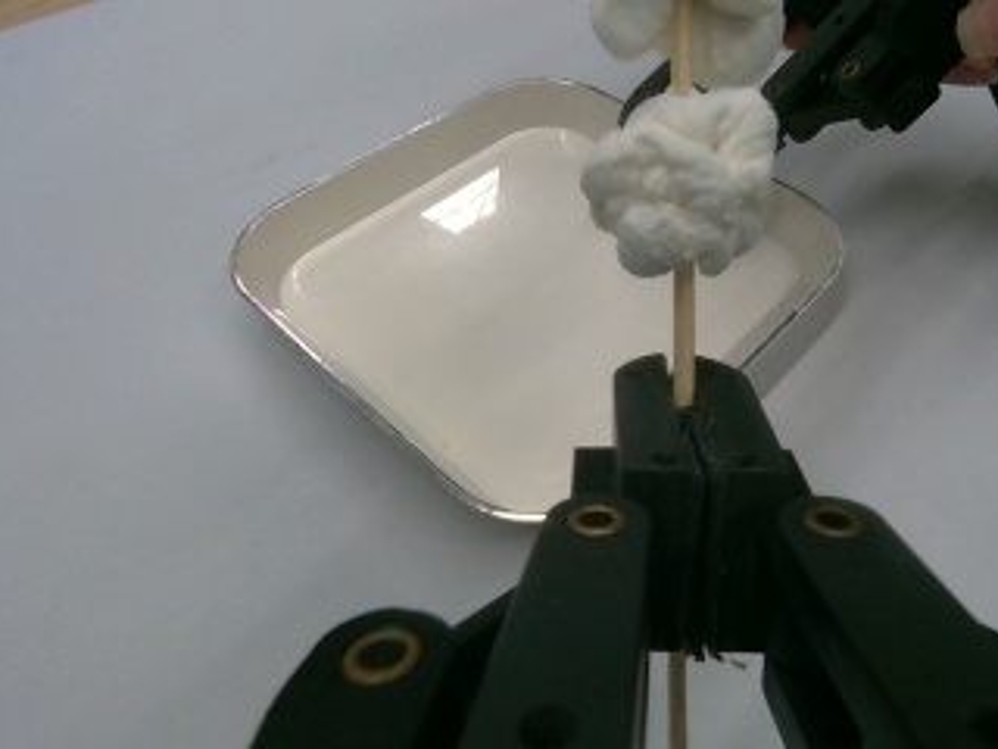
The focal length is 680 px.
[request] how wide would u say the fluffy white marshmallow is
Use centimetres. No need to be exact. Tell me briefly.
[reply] For the fluffy white marshmallow, the width is 3 centimeters.
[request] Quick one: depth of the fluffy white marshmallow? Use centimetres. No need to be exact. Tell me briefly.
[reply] The fluffy white marshmallow is at a depth of 9 centimeters.
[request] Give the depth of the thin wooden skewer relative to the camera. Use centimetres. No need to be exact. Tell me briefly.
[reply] The camera is separated from the thin wooden skewer by 10 centimeters.
